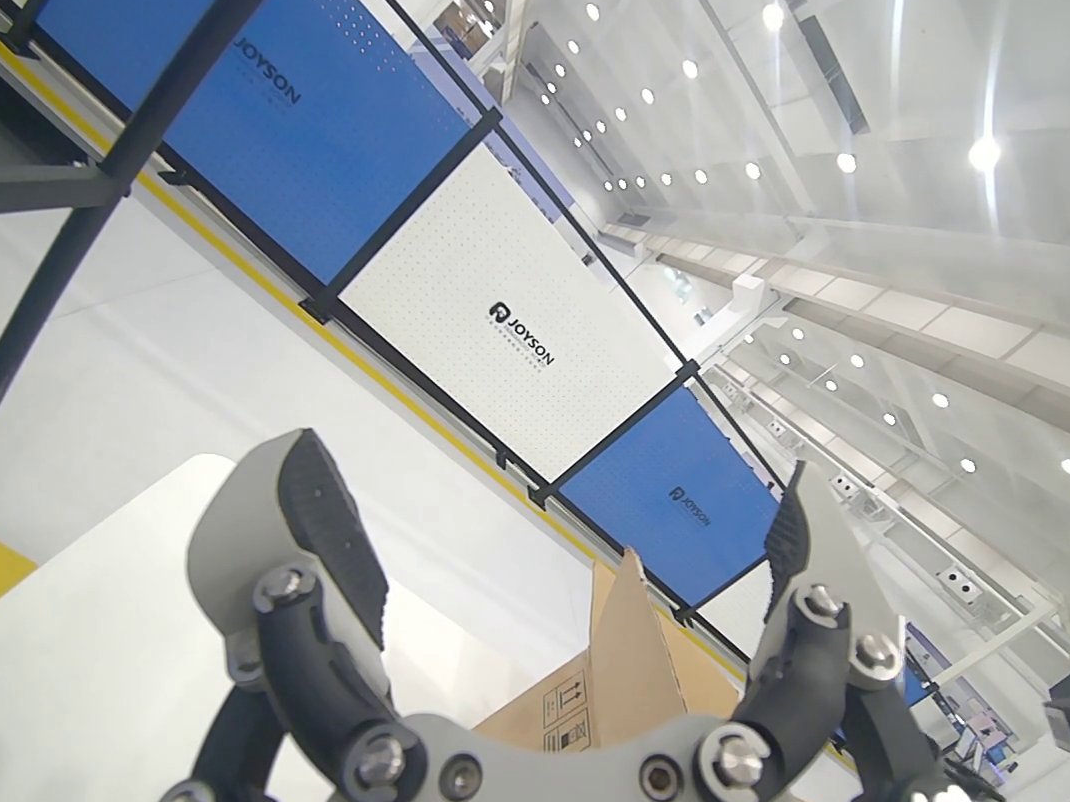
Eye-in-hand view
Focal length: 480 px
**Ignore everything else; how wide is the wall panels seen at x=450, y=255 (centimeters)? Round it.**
91 cm

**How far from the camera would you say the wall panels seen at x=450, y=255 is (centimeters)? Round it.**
210 cm

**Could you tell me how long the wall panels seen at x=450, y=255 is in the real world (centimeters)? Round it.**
142 cm

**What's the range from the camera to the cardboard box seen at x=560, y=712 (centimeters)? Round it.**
40 cm

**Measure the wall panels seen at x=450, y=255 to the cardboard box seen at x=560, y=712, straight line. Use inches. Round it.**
81 in

